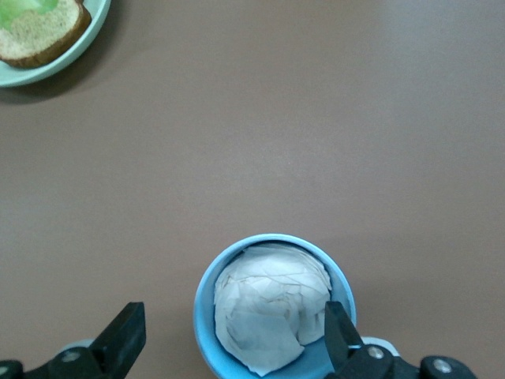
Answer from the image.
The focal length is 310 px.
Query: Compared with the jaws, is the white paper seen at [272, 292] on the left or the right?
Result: right
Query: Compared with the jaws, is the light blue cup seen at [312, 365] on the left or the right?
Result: right
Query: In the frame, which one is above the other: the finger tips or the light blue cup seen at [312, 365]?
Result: the finger tips
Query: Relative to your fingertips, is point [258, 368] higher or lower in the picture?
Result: lower
